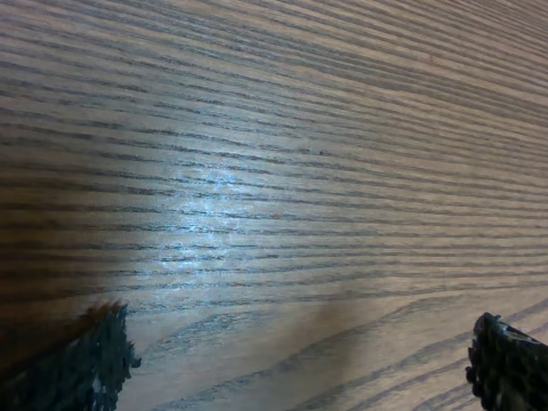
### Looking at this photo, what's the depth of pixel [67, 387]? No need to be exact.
8 cm, roughly.

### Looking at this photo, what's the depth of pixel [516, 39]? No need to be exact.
17 cm, roughly.

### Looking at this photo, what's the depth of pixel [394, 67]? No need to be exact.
14 cm, roughly.

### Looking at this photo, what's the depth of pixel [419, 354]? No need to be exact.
14 cm, roughly.

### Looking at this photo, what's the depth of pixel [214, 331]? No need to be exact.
11 cm, roughly.

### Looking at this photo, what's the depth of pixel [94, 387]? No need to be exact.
9 cm, roughly.

